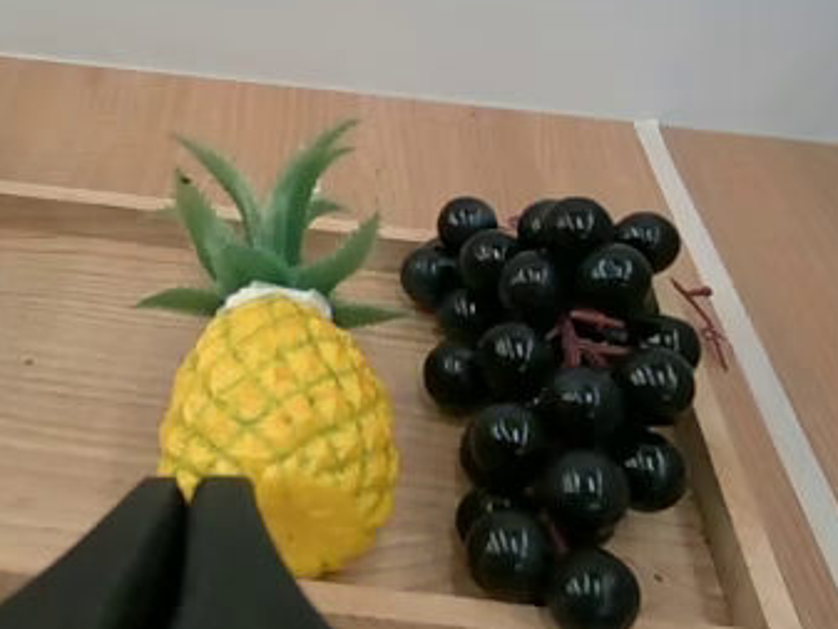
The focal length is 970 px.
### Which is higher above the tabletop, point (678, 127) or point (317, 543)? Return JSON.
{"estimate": "point (317, 543)"}

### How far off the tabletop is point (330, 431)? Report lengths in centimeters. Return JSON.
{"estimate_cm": 6}

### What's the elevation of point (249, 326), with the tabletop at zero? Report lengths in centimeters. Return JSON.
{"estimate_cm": 7}

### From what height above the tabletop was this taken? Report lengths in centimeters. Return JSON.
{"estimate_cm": 22}

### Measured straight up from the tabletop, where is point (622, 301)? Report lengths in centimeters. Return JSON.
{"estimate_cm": 6}

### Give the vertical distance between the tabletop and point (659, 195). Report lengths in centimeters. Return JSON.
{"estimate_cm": 0}

